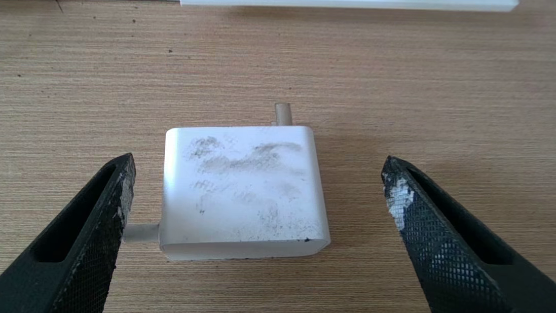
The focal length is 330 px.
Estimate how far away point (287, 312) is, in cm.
13.9
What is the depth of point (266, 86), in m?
0.18
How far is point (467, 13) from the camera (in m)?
0.21
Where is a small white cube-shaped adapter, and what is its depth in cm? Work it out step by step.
Position in the image: (244, 210)
Opposite edges: (163, 194), (322, 191)
Apparent span = √((322 − 163)² + (194 − 191)²) = 159 px
Real span ≈ 5.7 cm
Distance from the camera = focal length × real span / apparent span = 330 × 5.7 / 159 = 11.8 cm
